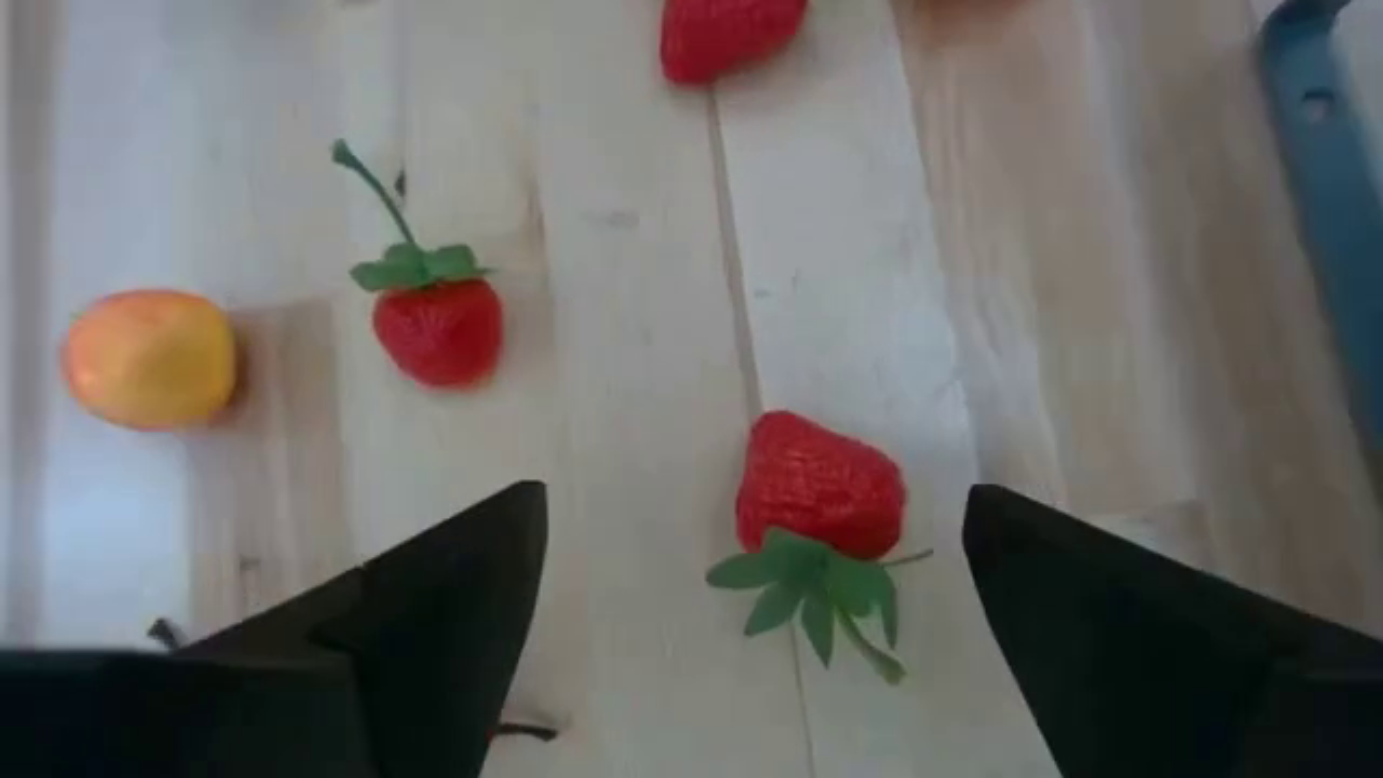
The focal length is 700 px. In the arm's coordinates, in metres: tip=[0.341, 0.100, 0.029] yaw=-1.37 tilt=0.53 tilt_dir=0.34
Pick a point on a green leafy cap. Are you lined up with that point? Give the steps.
Green leafy cap: at (796, 567)
Spot straight below the gripper: (758, 509)
Error right in the picture ≈ 0.007 m
Error up in the picture ≈ -0.012 m
Picture right, in the arm's axes = (cos(yaw), sin(yaw)) = (cos(-1.37), sin(-1.37)) = (0.199, -0.980)
Picture up, in the arm's axes = (-sin(yaw), cos(yaw)) = (0.980, 0.199)
Move = error right · picture right + error up · picture up = 0.007 · (0.199, -0.980) + (-0.012) · (0.980, 0.199) = (-0.010, -0.009) m
New position = tip + move = (0.341, 0.100) + (-0.010, -0.009) = (0.331, 0.091) m
Length of the move = √((-0.010)² + (-0.009)²) = 0.013 m
Lined up (within 0.02 m)? 0.013 < 0.02, so yes
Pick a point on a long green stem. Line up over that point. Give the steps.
Long green stem: at (377, 189)
Spot straight below the gripper: (758, 509)
Error right in the picture ≈ -0.090 m
Error up in the picture ≈ 0.075 m
Picture right, in the arm's axes = (cos(yaw), sin(yaw)) = (cos(-1.37), sin(-1.37)) = (0.199, -0.980)
Picture up, in the arm's axes = (-sin(yaw), cos(yaw)) = (0.980, 0.199)
Move = error right · picture right + error up · picture up = -0.090 · (0.199, -0.980) + 0.075 · (0.980, 0.199) = (0.056, 0.103) m
New position = tip + move = (0.341, 0.100) + (0.056, 0.103) = (0.397, 0.203) m
Length of the move = √(0.056² + 0.103²) = 0.117 m
Lined up already (within 0.02 m)? 0.117 ≥ 0.02, so no
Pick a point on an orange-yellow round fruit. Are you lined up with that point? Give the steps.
Orange-yellow round fruit: at (148, 359)
Spot straight below the gripper: (758, 509)
Error right in the picture ≈ -0.122 m
Error up in the picture ≈ 0.029 m
Picture right, in the arm's axes = (cos(yaw), sin(yaw)) = (cos(-1.37), sin(-1.37)) = (0.199, -0.980)
Picture up, in the arm's axes = (-sin(yaw), cos(yaw)) = (0.980, 0.199)
Move = error right · picture right + error up · picture up = -0.122 · (0.199, -0.980) + 0.029 · (0.980, 0.199) = (0.004, 0.125) m
New position = tip + move = (0.341, 0.100) + (0.004, 0.125) = (0.345, 0.225) m
Length of the move = √(0.004² + 0.125²) = 0.125 m
Lined up (within 0.02 m)? 0.125 ≥ 0.02, so no
